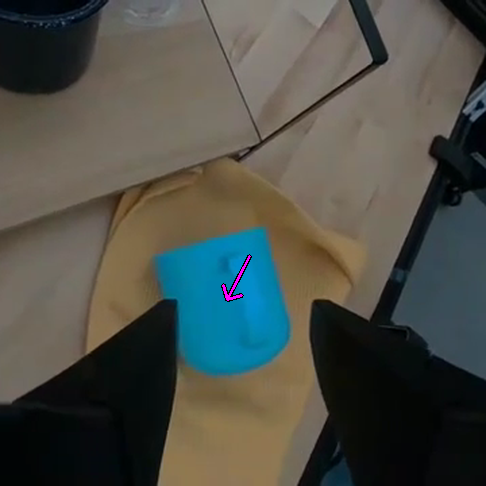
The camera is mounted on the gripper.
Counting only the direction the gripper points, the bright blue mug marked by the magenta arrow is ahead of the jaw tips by 15.6 cm.
